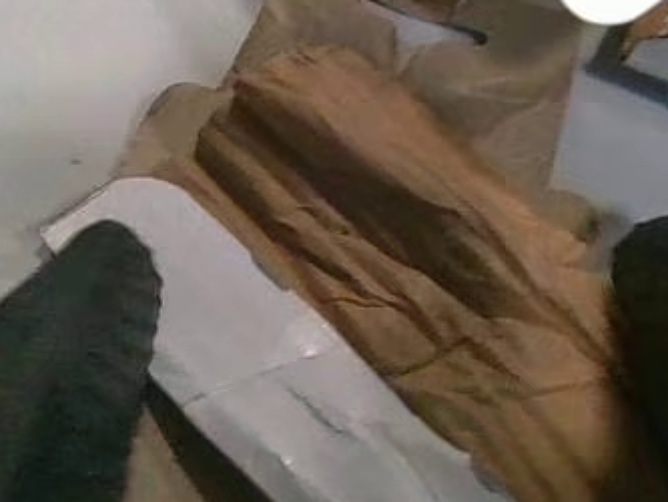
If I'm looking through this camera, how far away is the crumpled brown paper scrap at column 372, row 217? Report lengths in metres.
approx. 0.105 m

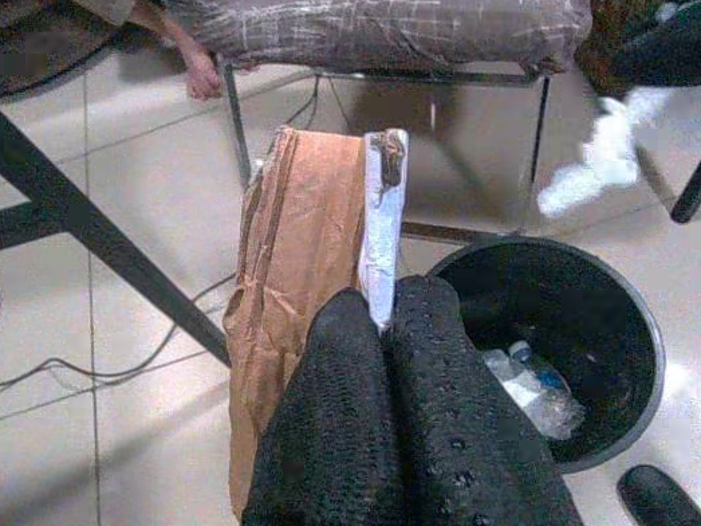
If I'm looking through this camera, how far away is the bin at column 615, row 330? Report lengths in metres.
approx. 0.582 m

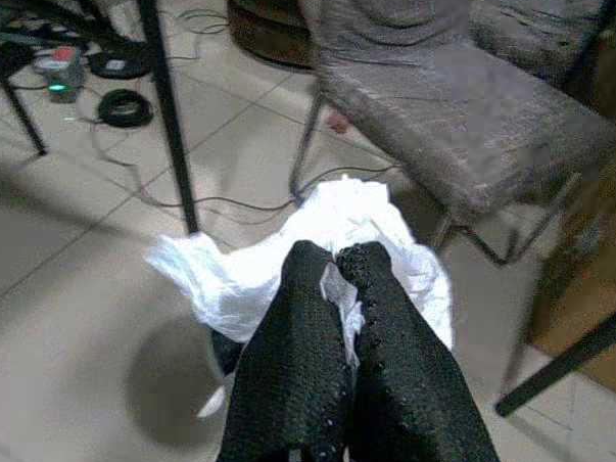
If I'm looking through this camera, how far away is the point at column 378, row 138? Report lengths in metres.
approx. 0.680 m

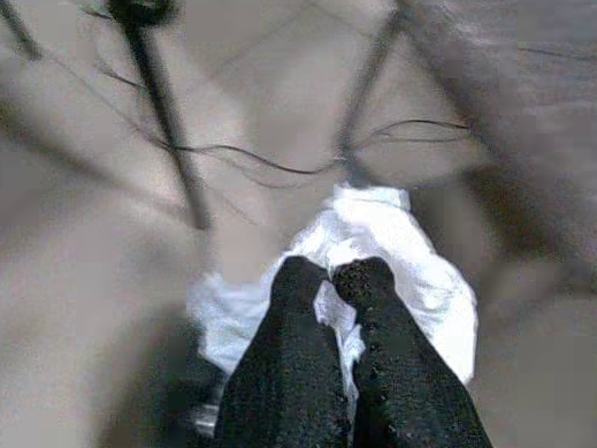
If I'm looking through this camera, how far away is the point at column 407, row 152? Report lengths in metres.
approx. 0.888 m

